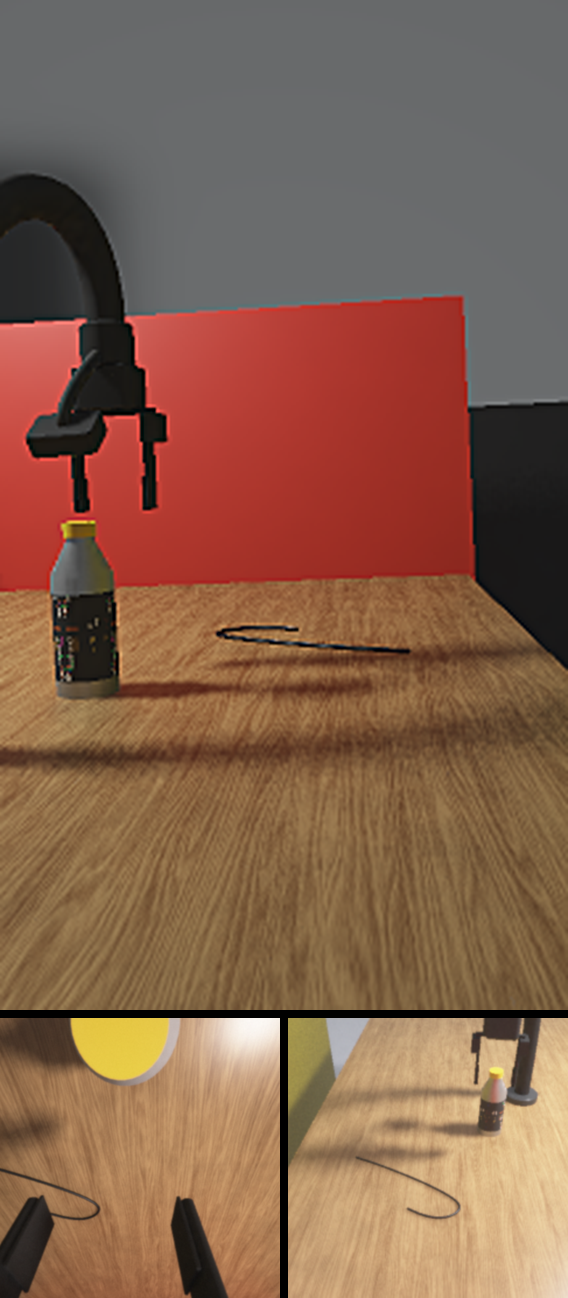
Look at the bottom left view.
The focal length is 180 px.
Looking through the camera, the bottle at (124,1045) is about 5.9 cm away.
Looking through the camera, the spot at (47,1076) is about 20.5 cm away.
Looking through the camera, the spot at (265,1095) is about 23.2 cm away.
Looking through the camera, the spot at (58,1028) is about 18.0 cm away.
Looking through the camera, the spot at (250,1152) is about 28.0 cm away.
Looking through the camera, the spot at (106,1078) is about 10.2 cm away.
